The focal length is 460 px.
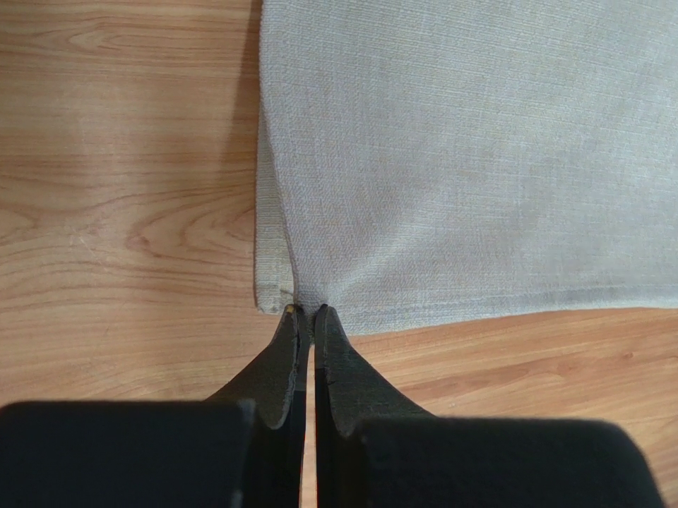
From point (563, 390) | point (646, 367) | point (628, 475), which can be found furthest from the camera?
point (646, 367)

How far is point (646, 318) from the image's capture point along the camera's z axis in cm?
30.4

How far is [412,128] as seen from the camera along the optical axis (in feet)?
0.63

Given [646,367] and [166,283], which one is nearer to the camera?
[166,283]

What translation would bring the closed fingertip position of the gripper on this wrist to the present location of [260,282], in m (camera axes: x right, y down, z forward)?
(-0.026, -0.008, 0.051)

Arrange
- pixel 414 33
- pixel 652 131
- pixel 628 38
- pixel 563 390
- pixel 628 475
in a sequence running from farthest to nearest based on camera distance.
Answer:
pixel 563 390
pixel 652 131
pixel 628 38
pixel 414 33
pixel 628 475

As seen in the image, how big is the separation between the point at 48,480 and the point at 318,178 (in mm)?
161

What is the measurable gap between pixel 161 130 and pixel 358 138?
76 millimetres

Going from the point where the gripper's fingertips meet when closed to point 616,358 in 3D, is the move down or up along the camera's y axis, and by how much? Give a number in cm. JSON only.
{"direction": "down", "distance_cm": 4.9}

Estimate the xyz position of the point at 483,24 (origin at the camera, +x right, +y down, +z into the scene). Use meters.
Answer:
(0.057, -0.092, 0.186)

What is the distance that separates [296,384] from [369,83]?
5.26 inches

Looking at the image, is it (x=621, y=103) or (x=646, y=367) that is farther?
(x=646, y=367)

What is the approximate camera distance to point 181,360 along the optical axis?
8.01 inches

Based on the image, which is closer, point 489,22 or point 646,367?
point 489,22

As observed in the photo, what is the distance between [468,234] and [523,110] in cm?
5.9

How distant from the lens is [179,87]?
15.9 cm

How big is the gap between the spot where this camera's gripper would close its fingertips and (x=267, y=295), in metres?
0.06

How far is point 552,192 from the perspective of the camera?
0.737ft

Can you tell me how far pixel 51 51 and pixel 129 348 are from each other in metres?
0.12

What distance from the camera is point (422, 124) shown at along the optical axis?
193mm

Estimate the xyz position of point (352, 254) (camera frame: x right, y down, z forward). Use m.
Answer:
(0.005, 0.000, 0.192)

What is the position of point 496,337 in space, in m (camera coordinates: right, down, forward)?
(0.089, 0.048, 0.265)

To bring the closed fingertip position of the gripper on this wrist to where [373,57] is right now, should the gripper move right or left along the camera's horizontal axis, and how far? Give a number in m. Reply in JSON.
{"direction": "right", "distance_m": 0.022}

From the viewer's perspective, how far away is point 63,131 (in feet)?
0.50

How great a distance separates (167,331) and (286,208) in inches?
3.00

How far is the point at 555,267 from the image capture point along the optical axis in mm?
238

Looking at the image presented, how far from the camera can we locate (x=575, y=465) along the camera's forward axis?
31mm
